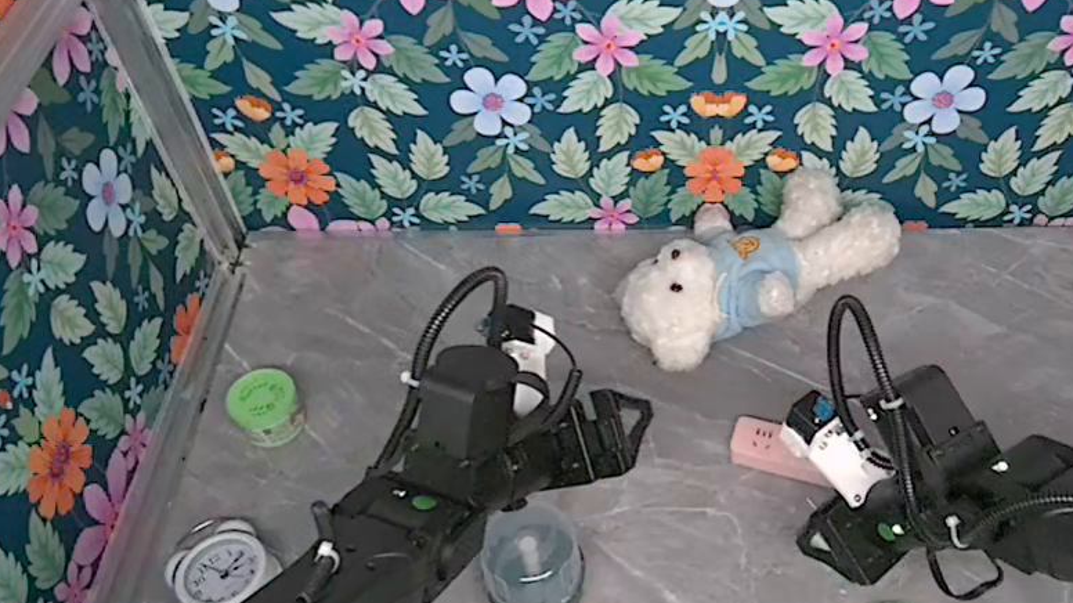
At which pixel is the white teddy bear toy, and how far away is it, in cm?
(679, 296), 106.1 cm
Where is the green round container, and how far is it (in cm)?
(263, 401), 102.0 cm
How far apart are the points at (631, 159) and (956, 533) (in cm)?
66.8
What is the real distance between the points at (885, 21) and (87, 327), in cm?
86.2
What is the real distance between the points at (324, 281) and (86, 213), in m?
0.260
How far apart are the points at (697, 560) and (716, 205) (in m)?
0.457
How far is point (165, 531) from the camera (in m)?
0.998
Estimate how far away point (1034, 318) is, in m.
1.154
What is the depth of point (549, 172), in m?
1.195
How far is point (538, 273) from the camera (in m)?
1.196
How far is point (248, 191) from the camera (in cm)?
121.9
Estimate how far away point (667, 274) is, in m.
1.064
